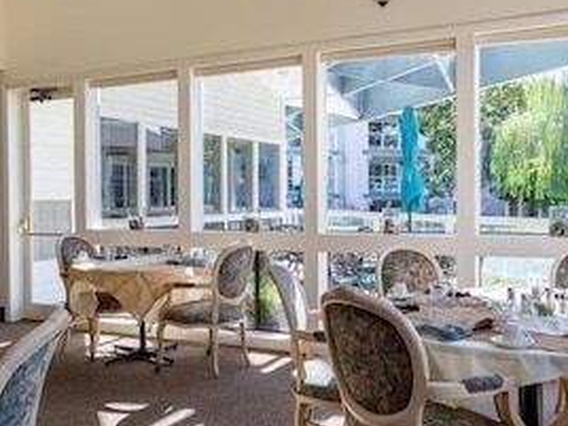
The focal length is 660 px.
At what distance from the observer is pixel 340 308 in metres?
2.47

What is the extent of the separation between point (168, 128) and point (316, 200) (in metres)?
1.80

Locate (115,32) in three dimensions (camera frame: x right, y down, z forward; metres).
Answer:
(-1.62, -1.74, 6.25)

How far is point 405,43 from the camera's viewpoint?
16.8 ft

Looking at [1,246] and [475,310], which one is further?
[1,246]

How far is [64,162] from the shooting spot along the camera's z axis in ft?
23.8

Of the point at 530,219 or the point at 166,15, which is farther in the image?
the point at 166,15

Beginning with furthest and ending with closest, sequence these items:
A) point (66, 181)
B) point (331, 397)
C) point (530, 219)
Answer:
point (66, 181), point (530, 219), point (331, 397)

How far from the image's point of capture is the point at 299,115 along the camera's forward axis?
5.67 m

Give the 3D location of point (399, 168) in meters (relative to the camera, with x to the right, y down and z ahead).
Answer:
(0.95, -0.37, 5.47)

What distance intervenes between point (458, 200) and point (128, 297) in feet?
8.72

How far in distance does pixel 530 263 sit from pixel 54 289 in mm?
5057

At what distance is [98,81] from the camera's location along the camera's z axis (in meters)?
6.58

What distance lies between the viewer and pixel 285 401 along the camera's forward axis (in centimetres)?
438

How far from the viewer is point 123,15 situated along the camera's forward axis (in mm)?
6194

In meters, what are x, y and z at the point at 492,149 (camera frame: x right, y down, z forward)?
(1.58, -0.49, 5.02)

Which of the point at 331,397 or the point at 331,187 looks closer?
the point at 331,397

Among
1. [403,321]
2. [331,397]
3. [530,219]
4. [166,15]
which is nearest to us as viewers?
[403,321]

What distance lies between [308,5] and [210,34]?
945 mm

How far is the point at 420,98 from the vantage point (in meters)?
5.35

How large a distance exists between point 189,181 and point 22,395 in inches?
174

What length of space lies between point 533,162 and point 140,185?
3.73 metres

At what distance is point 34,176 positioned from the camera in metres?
7.18
